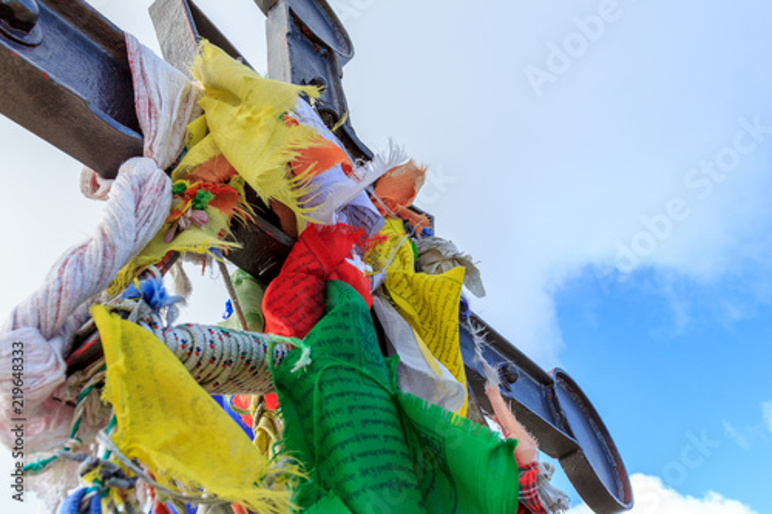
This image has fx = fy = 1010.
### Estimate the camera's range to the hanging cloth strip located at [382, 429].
Around 77.7 cm.

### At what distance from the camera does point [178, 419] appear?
Around 66.0 cm.

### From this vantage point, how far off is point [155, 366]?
Around 67.0 cm.

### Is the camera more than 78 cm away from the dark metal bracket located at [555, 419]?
Yes.

